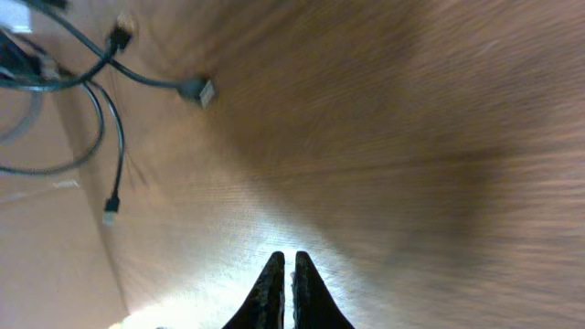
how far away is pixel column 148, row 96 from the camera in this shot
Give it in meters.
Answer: about 0.276 m
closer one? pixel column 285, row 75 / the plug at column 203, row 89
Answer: pixel column 285, row 75
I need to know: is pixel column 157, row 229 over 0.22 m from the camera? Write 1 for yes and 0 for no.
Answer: 1
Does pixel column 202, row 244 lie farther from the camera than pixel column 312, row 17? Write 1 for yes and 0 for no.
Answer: 1
